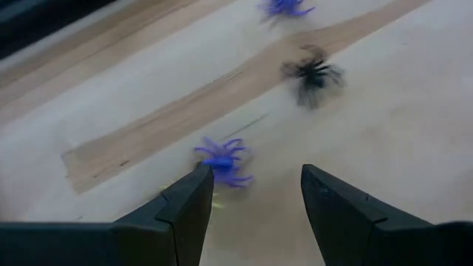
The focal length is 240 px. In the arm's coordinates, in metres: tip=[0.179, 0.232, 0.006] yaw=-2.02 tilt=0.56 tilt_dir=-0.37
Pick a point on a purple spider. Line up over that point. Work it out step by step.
Purple spider: pixel (224, 159)
Where the gripper would land: (259, 177)
Offset right in the picture ≈ -0.018 m
Offset up in the picture ≈ 0.009 m
Picture right, in the arm's axes = (cos(yaw), sin(yaw)) = (cos(-2.02), sin(-2.02)) = (-0.434, -0.901)
Picture up, in the arm's axes = (-sin(yaw), cos(yaw)) = (0.901, -0.434)
Move = offset right * picture right + offset up * picture up = -0.018 * (-0.434, -0.901) + 0.009 * (0.901, -0.434) = (0.016, 0.012) m
Goal = tip + move = (0.179, 0.232) + (0.016, 0.012) = (0.195, 0.244) m
Distance to move = sqrt(0.016^2 + 0.012^2) = 0.02000 m
Already lined up (within 0.02 m)? 0.02000 >= 0.02, so no
